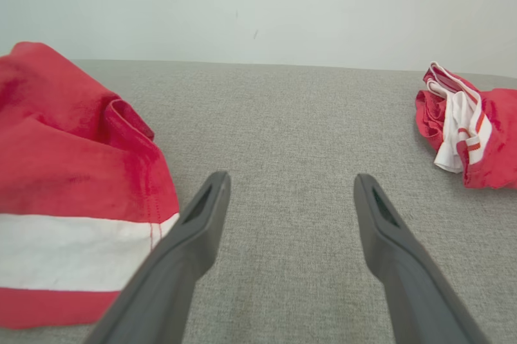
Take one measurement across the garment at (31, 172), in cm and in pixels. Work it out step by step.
True size ≈ 15.5 cm
Edges: (31, 43), (31, 326)
Size in pixels = 326 - 43 = 283 px
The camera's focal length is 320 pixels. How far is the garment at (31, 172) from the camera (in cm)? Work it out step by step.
Distance = focal length * true size / size in pixels = 320 * 15.5 / 283 = 17.5 cm
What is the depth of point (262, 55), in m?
0.644
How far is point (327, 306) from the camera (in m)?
0.165
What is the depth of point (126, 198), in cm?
17.9
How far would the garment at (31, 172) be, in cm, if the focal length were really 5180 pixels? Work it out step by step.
Distance = focal length * true size / size in pixels = 5180 * 15.5 / 283 = 283.7 cm
